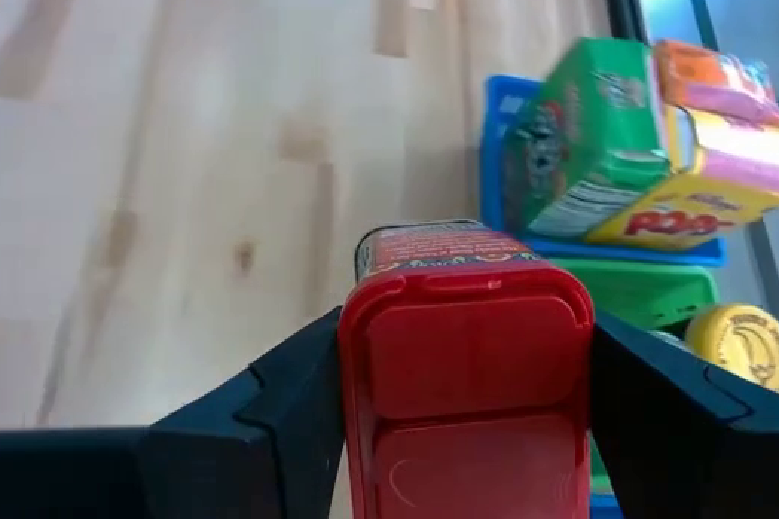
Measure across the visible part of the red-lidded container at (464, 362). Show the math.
True size ≈ 4.5 cm
Edge pixels: (341, 370), (587, 370)
Apparent size = 587 - 341 = 246 px
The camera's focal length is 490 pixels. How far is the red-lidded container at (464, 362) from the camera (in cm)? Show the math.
Depth = focal length · true size / apparent size = 490 · 4.5 / 246 = 9.0 cm
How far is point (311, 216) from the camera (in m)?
0.300
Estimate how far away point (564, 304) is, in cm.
8.5
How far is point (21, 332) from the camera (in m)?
0.241
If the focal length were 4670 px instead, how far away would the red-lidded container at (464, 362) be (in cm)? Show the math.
Depth = focal length · true size / apparent size = 4670 · 4.5 / 246 = 85.4 cm
